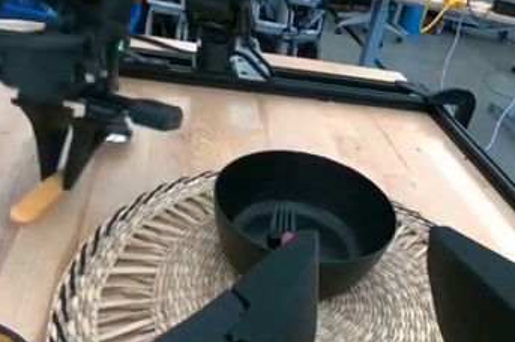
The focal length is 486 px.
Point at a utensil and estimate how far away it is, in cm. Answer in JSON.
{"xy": [39, 203], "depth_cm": 41.8}
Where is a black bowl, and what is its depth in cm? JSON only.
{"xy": [302, 216], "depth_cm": 48.9}
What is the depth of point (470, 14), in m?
2.453
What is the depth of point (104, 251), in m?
0.394
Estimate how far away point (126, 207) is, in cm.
44.7
